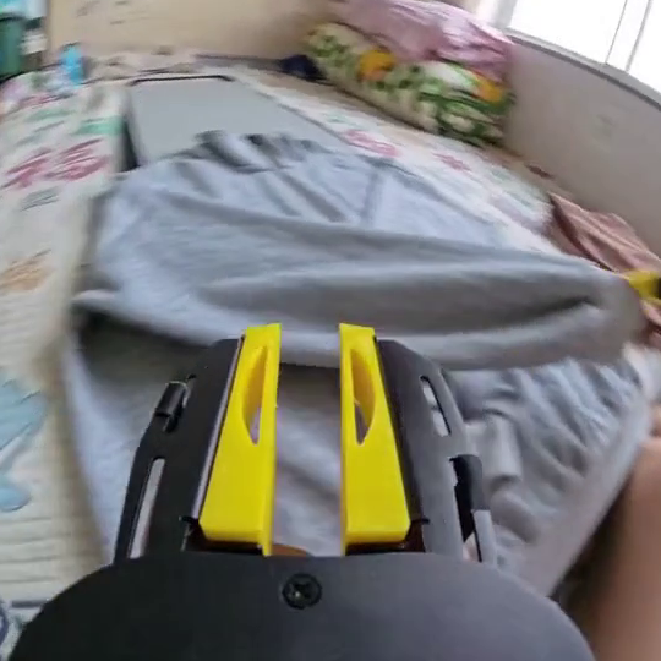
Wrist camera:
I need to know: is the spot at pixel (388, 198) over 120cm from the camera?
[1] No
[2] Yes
1
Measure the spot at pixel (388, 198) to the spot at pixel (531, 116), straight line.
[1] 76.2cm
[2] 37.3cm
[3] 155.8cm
3
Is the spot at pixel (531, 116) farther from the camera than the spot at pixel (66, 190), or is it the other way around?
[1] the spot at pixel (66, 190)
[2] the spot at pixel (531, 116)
2
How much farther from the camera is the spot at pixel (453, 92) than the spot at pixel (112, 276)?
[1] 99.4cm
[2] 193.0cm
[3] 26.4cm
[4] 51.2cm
1
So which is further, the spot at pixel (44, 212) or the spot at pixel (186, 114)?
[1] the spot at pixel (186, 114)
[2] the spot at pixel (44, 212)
1
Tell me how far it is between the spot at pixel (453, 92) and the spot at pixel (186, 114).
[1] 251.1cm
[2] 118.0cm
2
